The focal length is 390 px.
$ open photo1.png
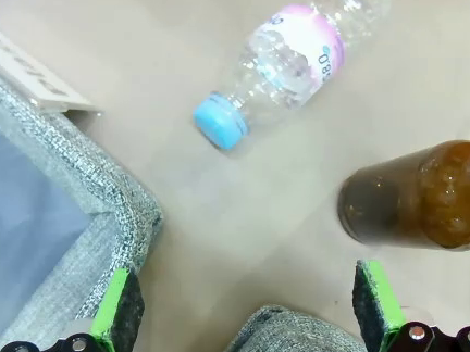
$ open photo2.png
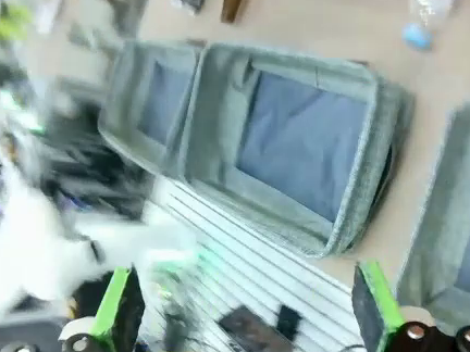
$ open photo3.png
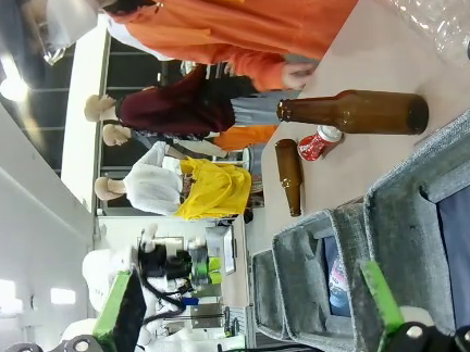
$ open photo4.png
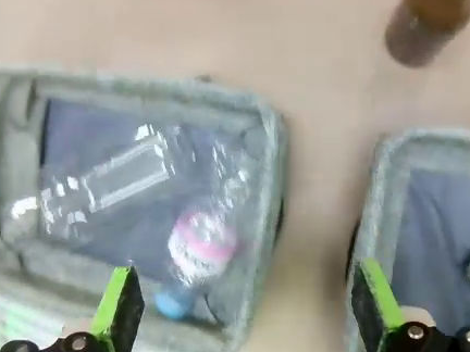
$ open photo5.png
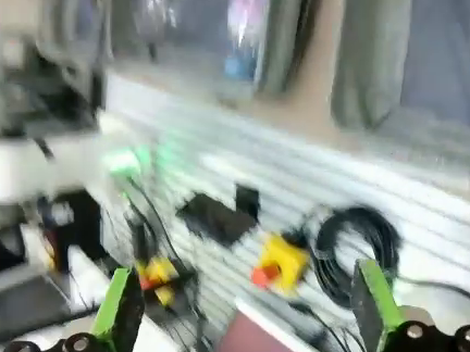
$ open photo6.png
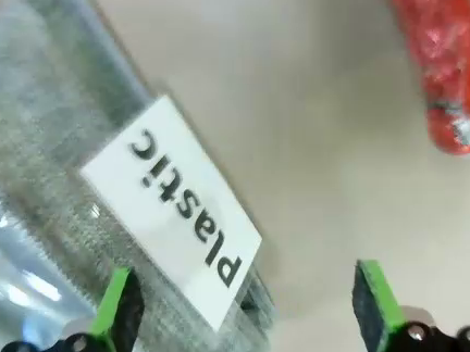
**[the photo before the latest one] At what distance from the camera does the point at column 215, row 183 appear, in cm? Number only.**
79.5

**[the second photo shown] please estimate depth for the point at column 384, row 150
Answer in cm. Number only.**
40.8

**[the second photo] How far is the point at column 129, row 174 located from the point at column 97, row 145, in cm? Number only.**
26.9

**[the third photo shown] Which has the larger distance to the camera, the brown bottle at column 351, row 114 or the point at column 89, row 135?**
point at column 89, row 135

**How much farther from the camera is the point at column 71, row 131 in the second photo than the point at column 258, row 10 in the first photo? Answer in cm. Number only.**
183.2

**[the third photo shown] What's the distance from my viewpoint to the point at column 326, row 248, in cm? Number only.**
77.7

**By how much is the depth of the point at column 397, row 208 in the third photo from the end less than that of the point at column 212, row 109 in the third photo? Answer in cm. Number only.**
181.9

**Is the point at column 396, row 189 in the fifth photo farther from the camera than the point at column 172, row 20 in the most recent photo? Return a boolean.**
True

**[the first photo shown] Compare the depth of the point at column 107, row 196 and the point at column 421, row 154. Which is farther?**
point at column 421, row 154

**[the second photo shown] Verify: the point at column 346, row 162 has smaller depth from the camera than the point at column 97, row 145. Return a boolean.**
True

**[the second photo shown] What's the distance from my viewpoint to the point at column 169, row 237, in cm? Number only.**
95.5

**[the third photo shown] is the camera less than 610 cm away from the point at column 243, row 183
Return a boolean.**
True

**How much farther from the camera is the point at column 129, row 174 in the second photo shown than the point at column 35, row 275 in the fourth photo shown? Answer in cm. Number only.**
199.4

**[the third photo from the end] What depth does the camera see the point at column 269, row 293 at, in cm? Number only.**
37.0

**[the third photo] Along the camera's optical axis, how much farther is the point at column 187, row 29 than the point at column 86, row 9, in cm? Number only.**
10.2

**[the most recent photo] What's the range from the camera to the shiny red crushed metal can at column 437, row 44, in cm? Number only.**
14.0

